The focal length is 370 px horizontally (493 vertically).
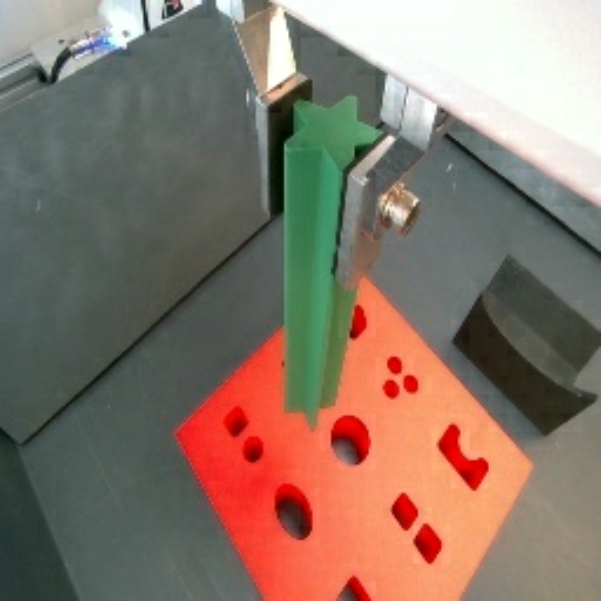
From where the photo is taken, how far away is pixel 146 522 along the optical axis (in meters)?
0.343

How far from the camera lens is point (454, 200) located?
1.727ft

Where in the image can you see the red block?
[353,458]

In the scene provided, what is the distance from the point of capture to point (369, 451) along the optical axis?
326 mm

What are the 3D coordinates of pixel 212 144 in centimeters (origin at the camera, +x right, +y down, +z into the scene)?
(-9.7, -14.3, 44.0)

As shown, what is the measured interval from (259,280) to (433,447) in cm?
24.4

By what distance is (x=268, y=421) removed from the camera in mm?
336

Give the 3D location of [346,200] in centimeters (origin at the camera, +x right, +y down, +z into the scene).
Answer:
(1.8, -2.6, 12.3)

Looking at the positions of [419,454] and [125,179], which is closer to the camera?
[419,454]

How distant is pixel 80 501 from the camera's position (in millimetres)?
350

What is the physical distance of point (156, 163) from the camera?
408 mm

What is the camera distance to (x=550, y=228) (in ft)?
1.667

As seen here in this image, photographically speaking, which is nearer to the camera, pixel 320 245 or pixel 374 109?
pixel 320 245

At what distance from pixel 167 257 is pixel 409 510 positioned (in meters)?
0.322

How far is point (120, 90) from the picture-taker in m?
0.383

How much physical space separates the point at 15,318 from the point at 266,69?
351 millimetres

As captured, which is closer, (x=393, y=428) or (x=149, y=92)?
(x=393, y=428)
